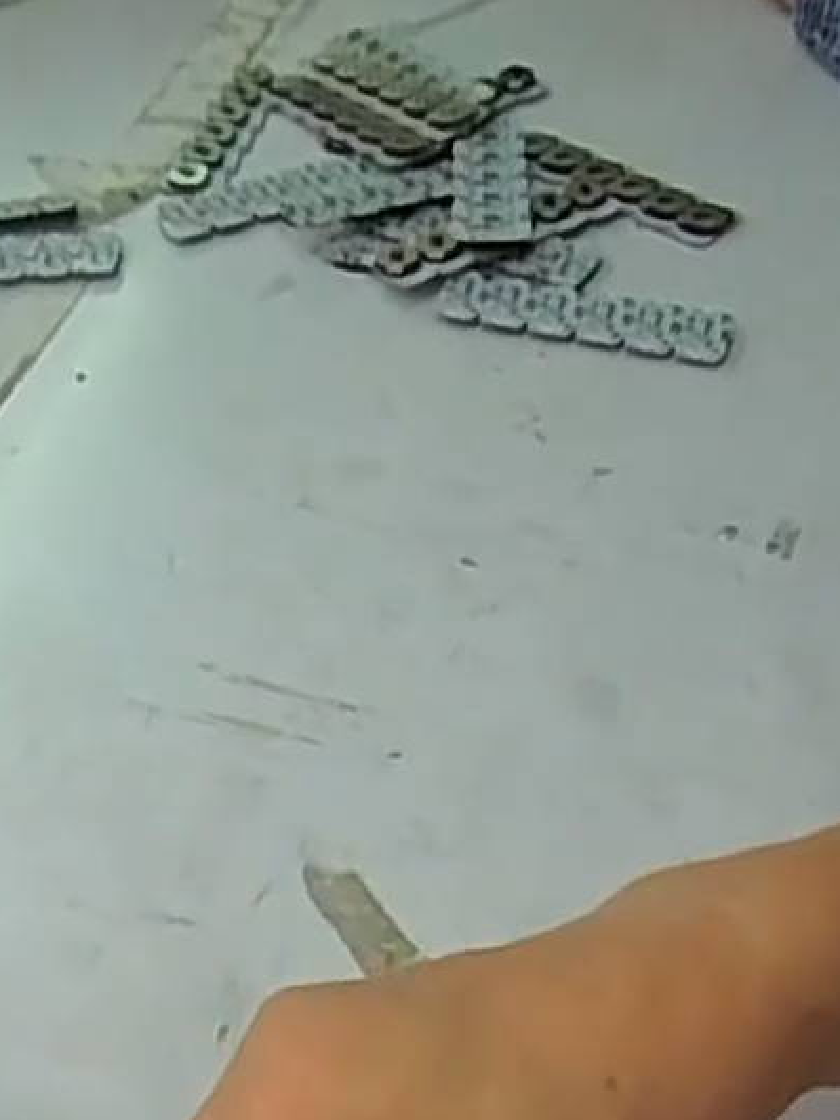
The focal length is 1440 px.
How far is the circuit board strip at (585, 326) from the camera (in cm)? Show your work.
Opposite edges: (439, 293), (733, 341)
Physical span ≈ 11.2 cm
Span in the image = √((733 - 439)² + (341 - 293)²) = 298 px
Distance from the camera = focal length · physical span / span in the image = 1440 · 11.2 / 298 = 54.1 cm
